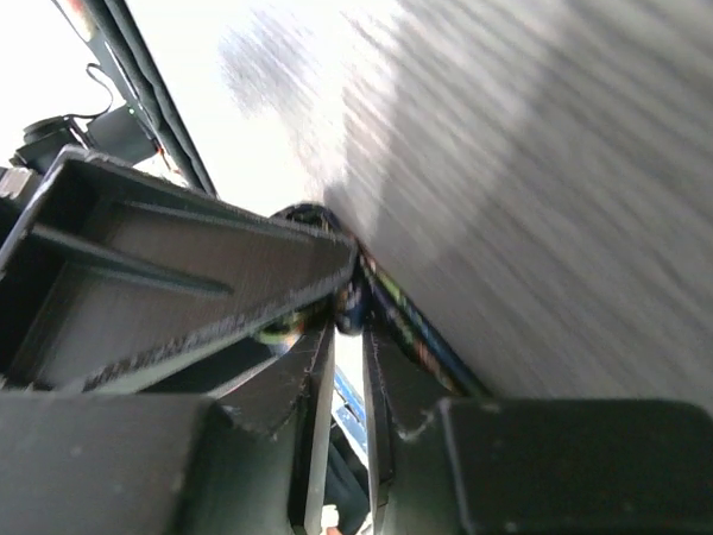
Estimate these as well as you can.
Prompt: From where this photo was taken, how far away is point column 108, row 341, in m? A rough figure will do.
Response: 0.11 meters

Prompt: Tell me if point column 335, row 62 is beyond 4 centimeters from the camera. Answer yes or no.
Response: yes

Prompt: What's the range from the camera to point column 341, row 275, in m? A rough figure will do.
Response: 0.13 meters

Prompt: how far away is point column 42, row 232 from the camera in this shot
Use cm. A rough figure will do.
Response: 11 centimeters

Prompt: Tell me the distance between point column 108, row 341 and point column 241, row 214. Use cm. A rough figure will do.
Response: 5 centimeters

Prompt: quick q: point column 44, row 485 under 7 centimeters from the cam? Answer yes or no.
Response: yes

